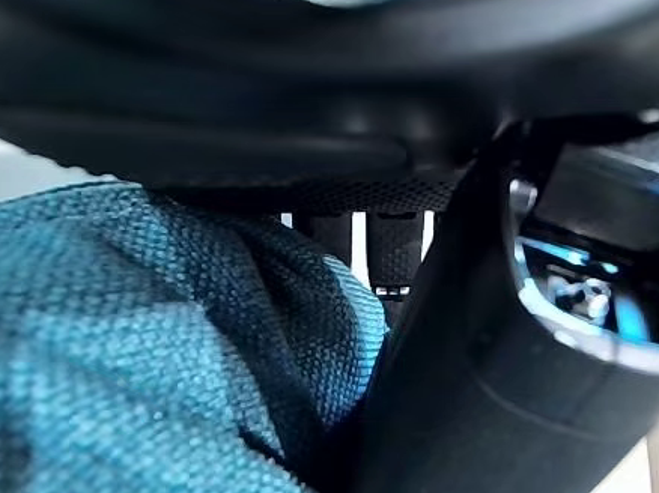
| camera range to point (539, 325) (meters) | 0.048 |
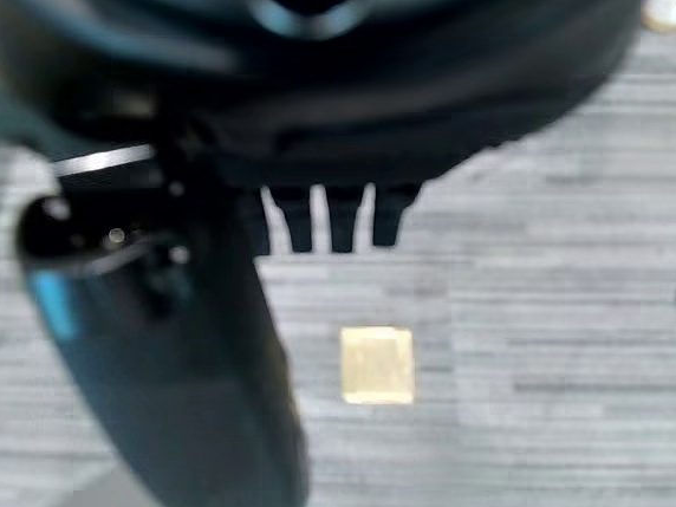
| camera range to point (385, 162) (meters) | 0.066 |
